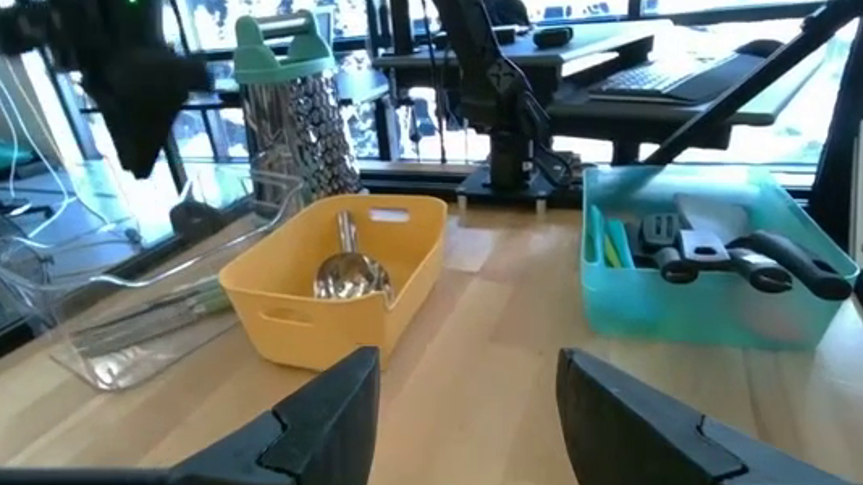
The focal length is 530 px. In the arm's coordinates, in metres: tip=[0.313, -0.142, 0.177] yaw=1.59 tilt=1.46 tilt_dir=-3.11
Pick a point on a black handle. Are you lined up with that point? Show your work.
Black handle: pixel (818, 275)
Going straight down, the gripper lands: below the image
Gap right in the image ~ 0.233 m
Gap up in the image ~ 0.199 m
Image right, in the arm's axes = (cos(yaw), sin(yaw)) = (cos(1.59), sin(1.59)) = (-0.019, 1.000)
Image up, in the arm's axes = (-sin(yaw), cos(yaw)) = (-1.000, -0.019)
Move = gap right * image right + gap up * image up = 0.233 * (-0.019, 1.000) + 0.199 * (-1.000, -0.019) = (-0.203, 0.229) m
Goal = tip + move = (0.313, -0.142) + (-0.203, 0.229) = (0.110, 0.087) m
Length of the move = sqrt((-0.203)**2 + 0.229**2) = 0.306 m
Lined up (within 0.02 m)? 0.306 >= 0.02, so no
